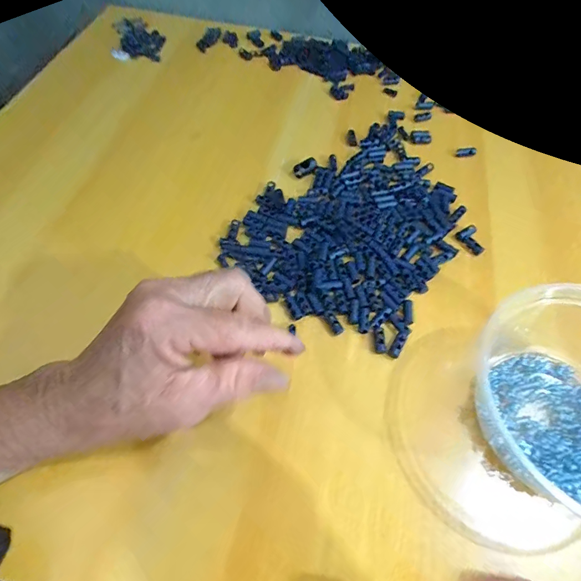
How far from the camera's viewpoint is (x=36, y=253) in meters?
0.30

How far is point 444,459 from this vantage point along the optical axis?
0.800ft

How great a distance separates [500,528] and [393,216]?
0.23m

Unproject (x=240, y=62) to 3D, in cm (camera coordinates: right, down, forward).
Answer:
(-5.9, -26.6, 45.4)

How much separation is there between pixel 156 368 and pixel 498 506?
0.21 metres

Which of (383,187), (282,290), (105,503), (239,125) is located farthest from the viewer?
(239,125)

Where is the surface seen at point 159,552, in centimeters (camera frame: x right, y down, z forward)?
(-7.2, 14.4, 21.4)

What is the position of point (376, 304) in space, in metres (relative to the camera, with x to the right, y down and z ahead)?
(0.064, 0.011, 0.292)

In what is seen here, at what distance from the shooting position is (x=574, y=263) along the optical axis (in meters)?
0.33

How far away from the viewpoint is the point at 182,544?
216 millimetres

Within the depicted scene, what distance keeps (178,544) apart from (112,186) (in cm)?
27.0

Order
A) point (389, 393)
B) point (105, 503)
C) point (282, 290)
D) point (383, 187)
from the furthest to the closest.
point (383, 187)
point (282, 290)
point (389, 393)
point (105, 503)

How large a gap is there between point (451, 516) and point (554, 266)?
22.4 centimetres

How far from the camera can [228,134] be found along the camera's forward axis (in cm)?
41.3

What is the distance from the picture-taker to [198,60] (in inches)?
17.75

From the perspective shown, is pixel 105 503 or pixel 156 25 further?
pixel 156 25

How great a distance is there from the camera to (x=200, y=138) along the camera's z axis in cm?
40.1

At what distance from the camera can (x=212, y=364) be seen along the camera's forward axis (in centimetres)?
20.1

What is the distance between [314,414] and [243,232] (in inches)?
6.21

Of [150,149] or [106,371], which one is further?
[150,149]

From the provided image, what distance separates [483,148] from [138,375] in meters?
0.39

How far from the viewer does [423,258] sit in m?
0.32

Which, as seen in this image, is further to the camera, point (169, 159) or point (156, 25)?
point (156, 25)
